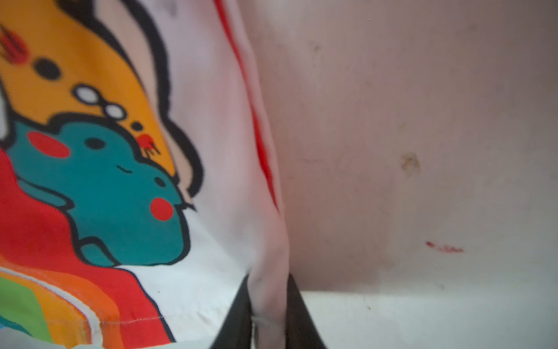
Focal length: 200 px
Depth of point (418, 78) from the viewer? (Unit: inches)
2.1
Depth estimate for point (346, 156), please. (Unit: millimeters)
67
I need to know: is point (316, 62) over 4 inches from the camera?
no
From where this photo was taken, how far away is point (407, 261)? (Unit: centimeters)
7.9
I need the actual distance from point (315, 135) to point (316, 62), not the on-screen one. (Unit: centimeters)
2.0
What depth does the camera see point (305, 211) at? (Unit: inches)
3.1
